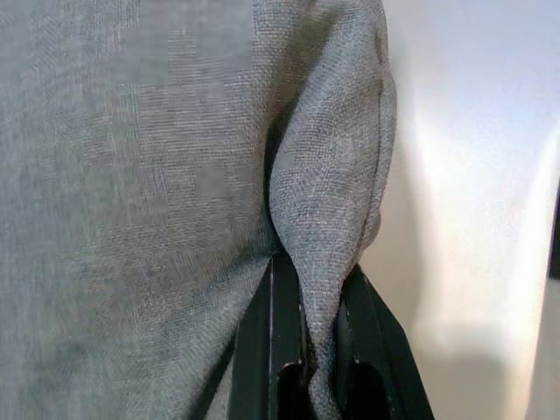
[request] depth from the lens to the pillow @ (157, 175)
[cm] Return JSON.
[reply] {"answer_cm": 9}
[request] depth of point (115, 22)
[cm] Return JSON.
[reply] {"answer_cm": 9}
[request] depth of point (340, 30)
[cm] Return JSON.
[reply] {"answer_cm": 10}
